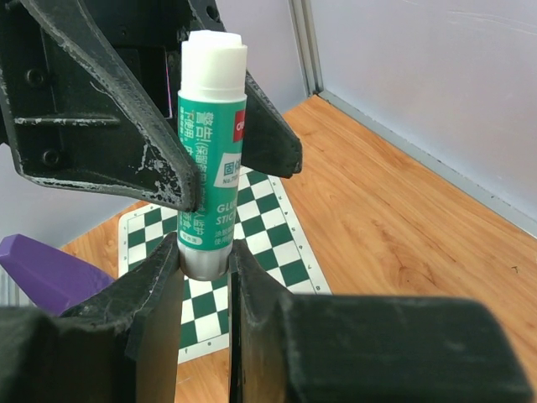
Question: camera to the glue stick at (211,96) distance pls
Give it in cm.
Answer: The distance between the lens and the glue stick at (211,96) is 9.7 cm.

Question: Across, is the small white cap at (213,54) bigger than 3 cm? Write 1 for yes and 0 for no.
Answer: 0

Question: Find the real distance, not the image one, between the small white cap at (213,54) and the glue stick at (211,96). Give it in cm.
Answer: The real-world distance between the small white cap at (213,54) and the glue stick at (211,96) is approximately 1.0 cm.

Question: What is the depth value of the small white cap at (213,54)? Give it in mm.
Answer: From the lens, the small white cap at (213,54) is about 91 mm away.

